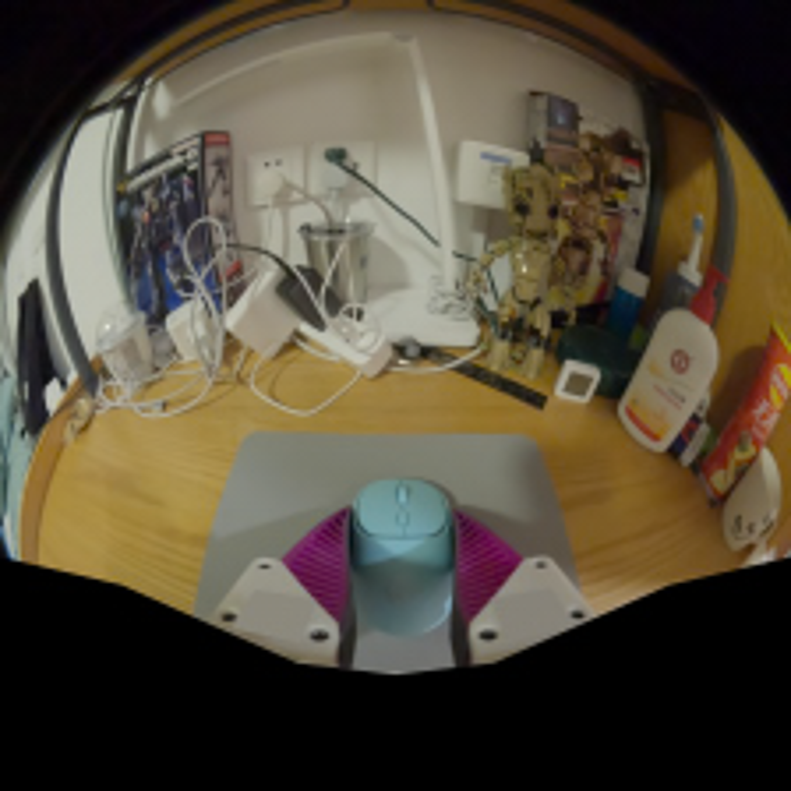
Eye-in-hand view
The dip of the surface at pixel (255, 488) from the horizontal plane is 1 deg.
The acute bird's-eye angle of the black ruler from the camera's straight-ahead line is 56 deg.
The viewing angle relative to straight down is 48 deg.
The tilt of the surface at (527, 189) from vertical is 2 deg.
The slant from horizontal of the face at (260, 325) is 89 deg.
